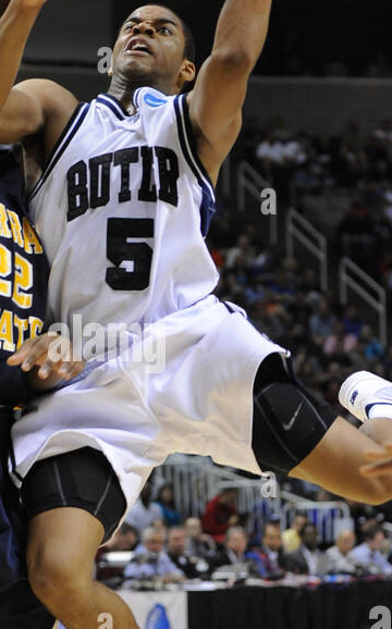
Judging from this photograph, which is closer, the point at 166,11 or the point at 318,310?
the point at 166,11

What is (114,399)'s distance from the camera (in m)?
4.52

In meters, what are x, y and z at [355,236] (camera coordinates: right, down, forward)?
(2.29, -1.11, 25.51)

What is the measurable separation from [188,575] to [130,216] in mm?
10184

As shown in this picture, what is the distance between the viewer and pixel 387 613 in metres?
16.0

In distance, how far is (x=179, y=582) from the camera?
13.9 metres

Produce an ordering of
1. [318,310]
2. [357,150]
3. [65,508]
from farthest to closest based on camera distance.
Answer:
[357,150] → [318,310] → [65,508]

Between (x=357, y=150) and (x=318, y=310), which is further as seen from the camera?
(x=357, y=150)

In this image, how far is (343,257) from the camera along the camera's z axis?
2526cm

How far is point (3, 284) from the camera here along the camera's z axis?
4485mm

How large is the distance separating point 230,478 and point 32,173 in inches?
570

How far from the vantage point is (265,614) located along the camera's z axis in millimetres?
14831

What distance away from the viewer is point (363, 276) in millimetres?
25030

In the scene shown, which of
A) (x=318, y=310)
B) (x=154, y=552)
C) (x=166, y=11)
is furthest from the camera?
(x=318, y=310)

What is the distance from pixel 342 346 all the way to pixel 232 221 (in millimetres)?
4177

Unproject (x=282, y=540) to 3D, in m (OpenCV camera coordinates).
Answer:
(0.79, 2.06, 16.05)

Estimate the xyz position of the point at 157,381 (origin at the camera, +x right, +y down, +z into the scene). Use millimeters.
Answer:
(-100, 174, 4572)

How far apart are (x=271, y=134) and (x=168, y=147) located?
73.5 ft

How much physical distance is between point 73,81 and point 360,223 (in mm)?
4663

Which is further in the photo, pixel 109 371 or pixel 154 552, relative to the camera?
pixel 154 552

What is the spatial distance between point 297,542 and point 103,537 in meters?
11.8

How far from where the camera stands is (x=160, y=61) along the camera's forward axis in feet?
16.5

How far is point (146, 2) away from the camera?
92.4 feet
